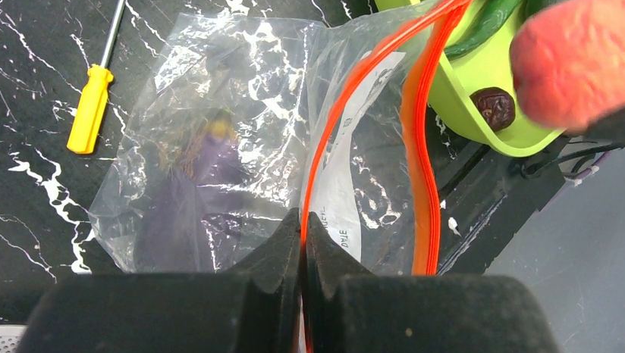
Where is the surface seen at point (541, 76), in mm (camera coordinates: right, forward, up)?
(103, 148, 45)

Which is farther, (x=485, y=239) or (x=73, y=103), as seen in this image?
(x=485, y=239)

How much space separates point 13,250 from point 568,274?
0.664 m

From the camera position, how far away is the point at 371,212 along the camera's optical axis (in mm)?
360

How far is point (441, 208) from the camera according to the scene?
396 mm

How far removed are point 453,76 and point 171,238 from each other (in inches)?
11.23

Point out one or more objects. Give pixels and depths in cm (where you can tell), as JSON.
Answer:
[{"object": "bag", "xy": [220, 145], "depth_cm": 29.8}, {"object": "red-orange zipper strip", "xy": [422, 145]}, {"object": "purple eggplant", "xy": [193, 190], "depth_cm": 29.3}, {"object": "yellow-handled screwdriver", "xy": [90, 107], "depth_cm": 24.7}]

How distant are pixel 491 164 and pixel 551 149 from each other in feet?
0.309

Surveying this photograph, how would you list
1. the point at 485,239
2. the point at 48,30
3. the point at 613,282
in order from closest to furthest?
the point at 48,30, the point at 485,239, the point at 613,282

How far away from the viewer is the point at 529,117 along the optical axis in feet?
0.519

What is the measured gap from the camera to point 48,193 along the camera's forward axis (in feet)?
0.838

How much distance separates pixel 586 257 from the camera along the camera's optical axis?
1.632 ft

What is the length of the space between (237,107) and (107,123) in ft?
0.354

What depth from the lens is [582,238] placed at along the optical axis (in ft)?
1.608

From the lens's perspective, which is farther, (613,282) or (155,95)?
(613,282)

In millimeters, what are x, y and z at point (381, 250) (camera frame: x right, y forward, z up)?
(78, 370, -83)

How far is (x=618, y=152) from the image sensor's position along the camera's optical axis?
501 mm

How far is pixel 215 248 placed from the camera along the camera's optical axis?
0.302 m
